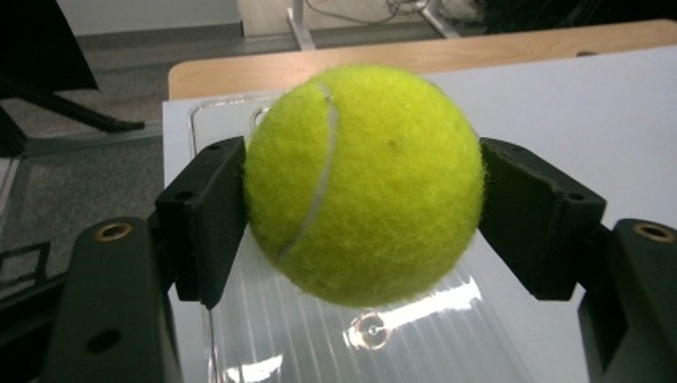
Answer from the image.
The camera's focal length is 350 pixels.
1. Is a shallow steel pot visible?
No.
2. Length of the straight line joining the ball @ (363, 182) and the point at (516, 155)? It may not be in the frame, in which case answer "NOT_FOUND".
2 in.
